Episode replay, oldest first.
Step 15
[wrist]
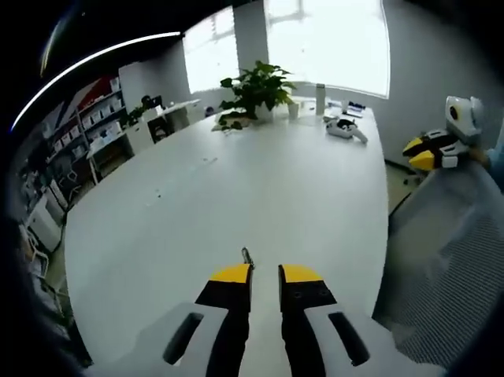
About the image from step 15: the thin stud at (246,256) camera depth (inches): 9.3
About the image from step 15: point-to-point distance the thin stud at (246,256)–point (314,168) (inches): 14.0
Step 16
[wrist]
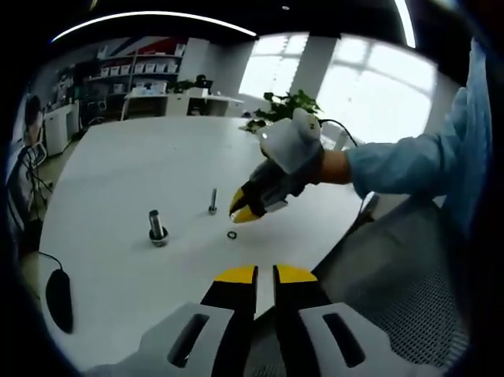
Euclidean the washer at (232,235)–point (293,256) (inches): 5.2
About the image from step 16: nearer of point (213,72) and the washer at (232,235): washer at (232,235)
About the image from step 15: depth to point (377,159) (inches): 20.1
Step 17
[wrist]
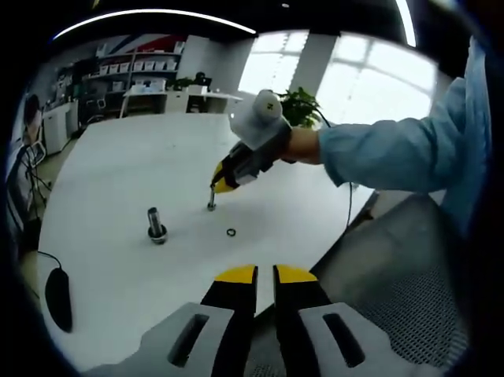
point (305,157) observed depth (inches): 10.2
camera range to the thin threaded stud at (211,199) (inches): 13.3
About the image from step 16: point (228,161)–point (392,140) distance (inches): 86.2
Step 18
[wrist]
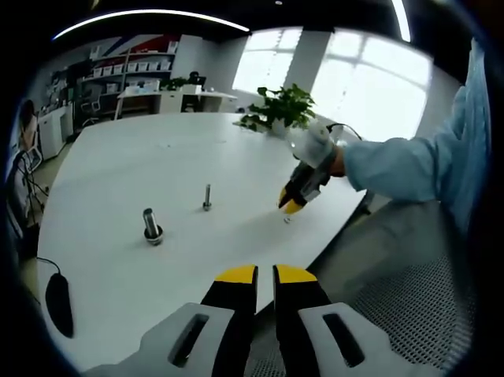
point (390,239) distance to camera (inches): 8.5
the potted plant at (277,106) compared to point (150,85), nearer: potted plant at (277,106)
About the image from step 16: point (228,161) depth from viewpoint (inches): 22.9
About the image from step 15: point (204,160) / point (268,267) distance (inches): 18.1
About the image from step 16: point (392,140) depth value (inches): 64.0
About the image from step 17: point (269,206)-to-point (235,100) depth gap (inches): 96.7
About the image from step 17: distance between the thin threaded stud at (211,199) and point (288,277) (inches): 11.0
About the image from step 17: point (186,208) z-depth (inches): 13.0
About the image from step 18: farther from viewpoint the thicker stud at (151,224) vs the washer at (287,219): washer
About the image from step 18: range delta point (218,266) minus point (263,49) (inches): -96.3
